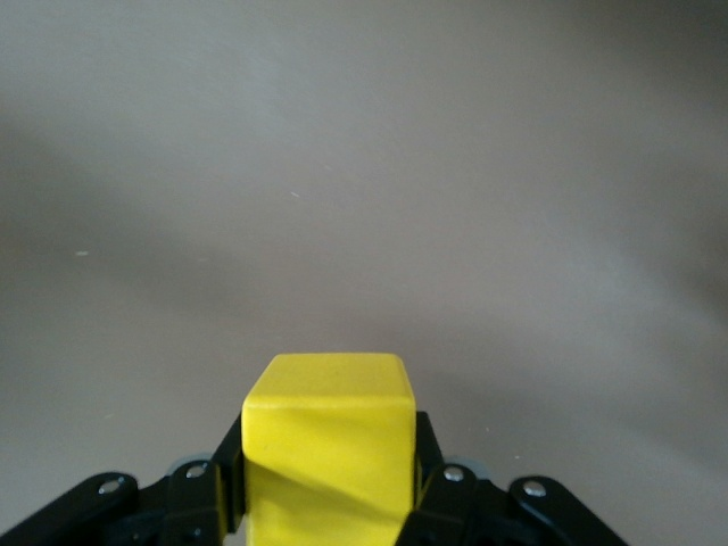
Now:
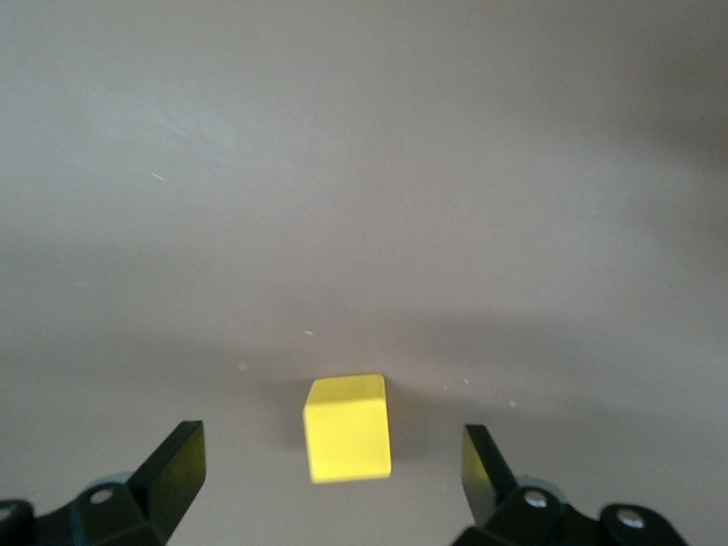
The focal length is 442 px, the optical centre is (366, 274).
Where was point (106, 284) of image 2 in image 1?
[222, 265]
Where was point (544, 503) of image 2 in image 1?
on the gripper
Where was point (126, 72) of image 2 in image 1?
[295, 98]
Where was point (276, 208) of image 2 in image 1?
[384, 248]
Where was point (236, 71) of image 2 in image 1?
[387, 127]
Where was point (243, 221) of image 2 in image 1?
[354, 249]
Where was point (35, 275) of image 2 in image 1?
[165, 240]
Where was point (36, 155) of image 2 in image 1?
[198, 142]
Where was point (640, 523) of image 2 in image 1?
on the gripper
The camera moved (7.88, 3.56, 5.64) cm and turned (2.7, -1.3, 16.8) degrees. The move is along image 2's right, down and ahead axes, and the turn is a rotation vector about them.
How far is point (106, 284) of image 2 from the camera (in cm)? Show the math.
In image 1: (222, 265)
Lens distortion: small
With the camera's turn undone = (222, 265) rotated by (-2.7, 1.3, -16.8) degrees = (239, 326)
Shift in x = 239 - 106 = 133 px
Pixels from centre = 239 - 366 = -127 px
Depth = (focal length × move right - pixels from centre × move ahead) / shift = (442 × 7.88 - (-127) × 5.64) / 133 = (3482.96 - (-716.28)) / 133 = 4199.24 / 133 = 31.6 cm
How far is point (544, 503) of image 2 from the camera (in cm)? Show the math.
In image 1: it moves with the camera, so can't triangulate
Depth ≈ 10.1 cm
